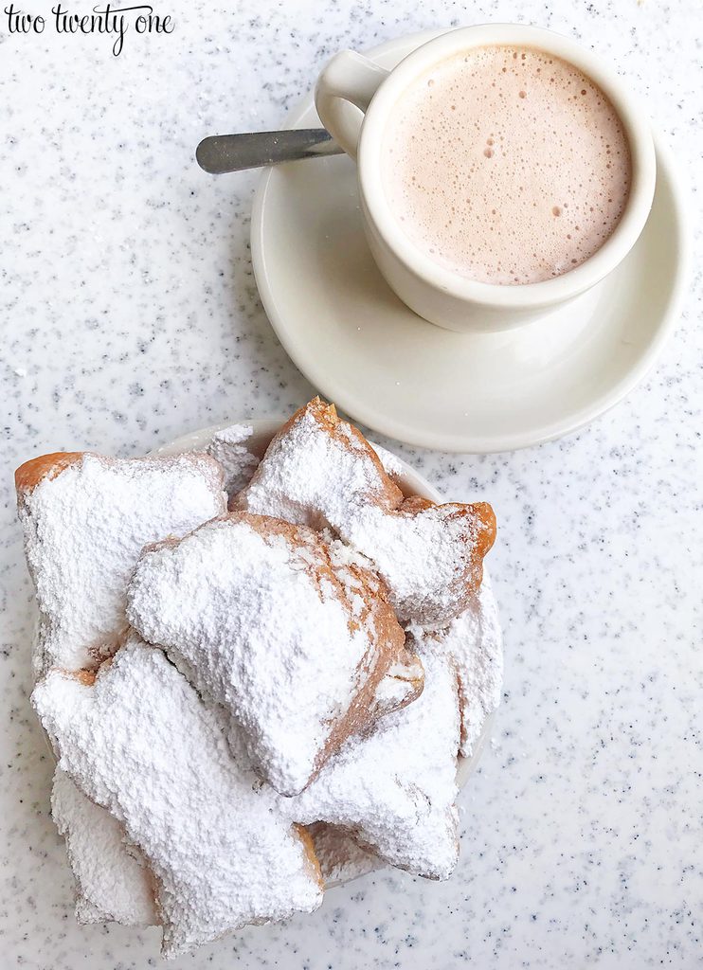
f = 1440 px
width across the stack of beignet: 16.6 cm
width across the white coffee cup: 9.7 cm
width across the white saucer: 14.6 cm
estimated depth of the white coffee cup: 45.0 cm
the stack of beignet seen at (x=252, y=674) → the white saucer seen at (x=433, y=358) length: 15.3 cm
